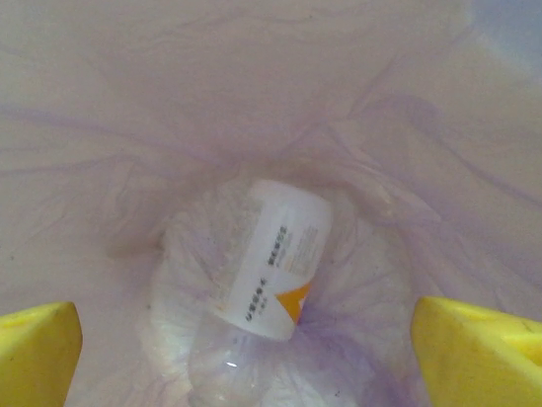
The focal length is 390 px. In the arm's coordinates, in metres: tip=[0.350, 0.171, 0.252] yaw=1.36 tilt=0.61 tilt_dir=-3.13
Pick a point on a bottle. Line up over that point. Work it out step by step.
Bottle: pixel (278, 240)
Spot straight below the gripper: (284, 261)
Error right in the picture ≈ -0.003 m
Error up in the picture ≈ 0.014 m
Picture right, in the arm's axes = (cos(yaw), sin(yaw)) = (cos(1.36), sin(1.36)) = (0.209, 0.978)
Picture up, in the arm's axes = (-sin(yaw), cos(yaw)) = (-0.978, 0.209)
Move = error right × picture right + error up × picture up = -0.003 × (0.209, 0.978) + 0.014 × (-0.978, 0.209) = (-0.014, 0.000) m
Target = tip + move = (0.350, 0.171) + (-0.014, 0.000) = (0.336, 0.171) m
Length of the move = √((-0.014)² + 0.000²) = 0.014 m
Lined up to begin with (within 0.02 m)? 0.014 < 0.02, so yes
